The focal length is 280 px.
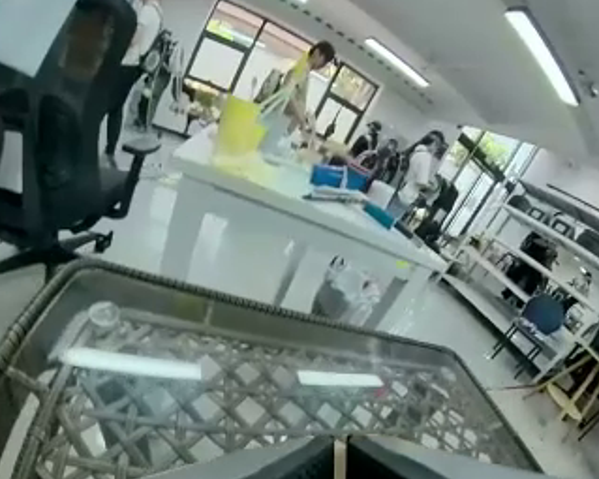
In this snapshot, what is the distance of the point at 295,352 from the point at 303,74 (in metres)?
2.583

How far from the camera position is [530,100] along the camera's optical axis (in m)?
2.884

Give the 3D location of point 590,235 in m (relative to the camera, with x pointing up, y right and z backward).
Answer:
(0.207, 3.126, -2.187)

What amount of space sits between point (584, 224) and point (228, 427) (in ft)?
13.307

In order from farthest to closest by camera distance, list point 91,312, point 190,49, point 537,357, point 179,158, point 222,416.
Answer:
point 190,49 > point 537,357 > point 179,158 > point 91,312 > point 222,416

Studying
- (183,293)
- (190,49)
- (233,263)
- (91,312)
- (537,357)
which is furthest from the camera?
(190,49)

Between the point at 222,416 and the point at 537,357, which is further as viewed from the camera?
the point at 537,357

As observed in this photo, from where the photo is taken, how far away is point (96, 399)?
183 mm

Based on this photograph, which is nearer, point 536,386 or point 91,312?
point 91,312

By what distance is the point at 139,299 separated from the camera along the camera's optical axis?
11.47 inches

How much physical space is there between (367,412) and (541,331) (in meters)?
2.922

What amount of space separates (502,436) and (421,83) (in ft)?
15.915

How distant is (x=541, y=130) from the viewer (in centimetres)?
314.1

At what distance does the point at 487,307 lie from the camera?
3.079m

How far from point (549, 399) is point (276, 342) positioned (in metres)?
3.188

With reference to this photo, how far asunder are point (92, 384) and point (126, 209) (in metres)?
0.967

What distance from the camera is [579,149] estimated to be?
2.709 m

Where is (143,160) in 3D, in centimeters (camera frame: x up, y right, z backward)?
(29.2, -55.2, -97.5)

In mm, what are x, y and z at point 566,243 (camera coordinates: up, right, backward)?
(98, 2930, -2374)

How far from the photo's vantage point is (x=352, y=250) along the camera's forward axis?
0.548 m

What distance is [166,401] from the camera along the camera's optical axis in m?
0.208

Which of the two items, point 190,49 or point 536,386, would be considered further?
point 190,49

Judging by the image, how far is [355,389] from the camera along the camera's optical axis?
30.0 centimetres
